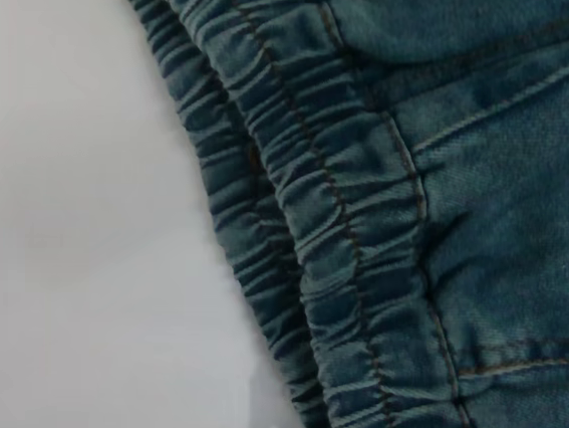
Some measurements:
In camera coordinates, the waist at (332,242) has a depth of 17.9 cm.
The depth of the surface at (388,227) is 18.1 cm.
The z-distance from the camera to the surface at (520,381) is 18.4 cm.
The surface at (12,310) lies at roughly 19.7 cm from the camera.
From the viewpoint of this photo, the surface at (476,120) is 18.0 cm away.
